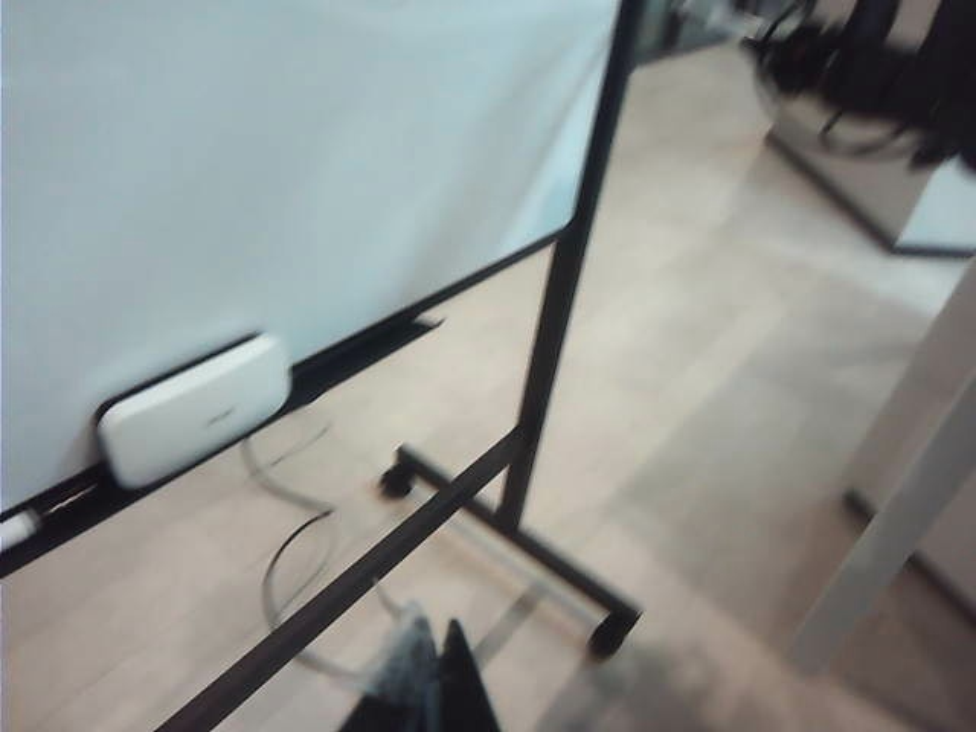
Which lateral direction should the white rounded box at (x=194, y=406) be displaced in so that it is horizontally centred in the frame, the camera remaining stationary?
Right
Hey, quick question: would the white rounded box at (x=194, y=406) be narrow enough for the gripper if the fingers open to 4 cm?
No
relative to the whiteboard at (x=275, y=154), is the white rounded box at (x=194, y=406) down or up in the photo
Down
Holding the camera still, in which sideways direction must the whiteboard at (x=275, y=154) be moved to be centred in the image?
Right
